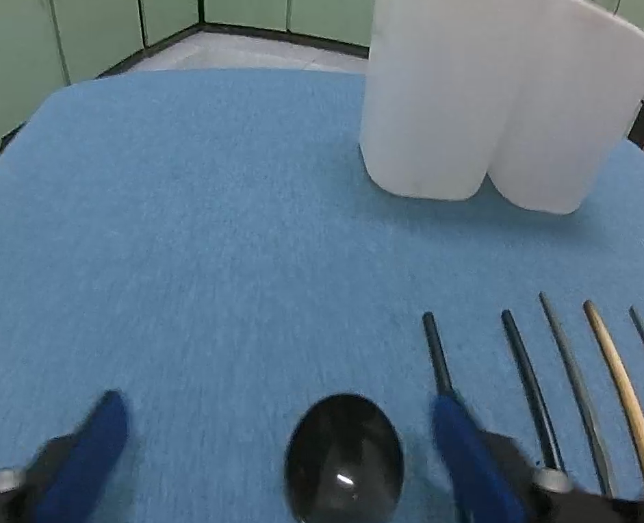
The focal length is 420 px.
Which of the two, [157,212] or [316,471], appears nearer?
[316,471]

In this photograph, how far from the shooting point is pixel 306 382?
0.136m

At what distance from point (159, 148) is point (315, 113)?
101mm

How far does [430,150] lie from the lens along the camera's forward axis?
0.188m

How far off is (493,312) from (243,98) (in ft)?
0.672

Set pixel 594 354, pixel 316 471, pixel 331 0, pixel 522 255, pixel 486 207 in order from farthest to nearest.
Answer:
pixel 331 0
pixel 486 207
pixel 522 255
pixel 594 354
pixel 316 471

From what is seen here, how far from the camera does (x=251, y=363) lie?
13.8 centimetres

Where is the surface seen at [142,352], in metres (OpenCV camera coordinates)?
(-0.062, 0.032, 0.135)

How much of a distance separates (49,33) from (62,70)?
16.1 cm

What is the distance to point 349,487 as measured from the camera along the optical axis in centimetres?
10.3

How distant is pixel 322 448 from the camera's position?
0.111 metres

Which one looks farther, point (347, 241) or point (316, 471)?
point (347, 241)

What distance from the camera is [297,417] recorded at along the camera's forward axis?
12.7cm

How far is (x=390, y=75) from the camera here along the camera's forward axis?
175 millimetres

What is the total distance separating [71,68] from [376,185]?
145.1cm

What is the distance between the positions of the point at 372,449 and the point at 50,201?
0.623 feet

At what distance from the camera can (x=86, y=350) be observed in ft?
0.431

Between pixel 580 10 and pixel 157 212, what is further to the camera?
pixel 157 212

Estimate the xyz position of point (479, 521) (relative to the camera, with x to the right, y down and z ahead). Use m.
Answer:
(0.037, 0.057, 0.077)

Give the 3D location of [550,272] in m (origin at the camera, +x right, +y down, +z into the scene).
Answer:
(0.114, 0.004, 0.187)

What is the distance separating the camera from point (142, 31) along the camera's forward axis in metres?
1.446

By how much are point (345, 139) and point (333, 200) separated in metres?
0.059

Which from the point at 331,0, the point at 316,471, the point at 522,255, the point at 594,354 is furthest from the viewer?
the point at 331,0
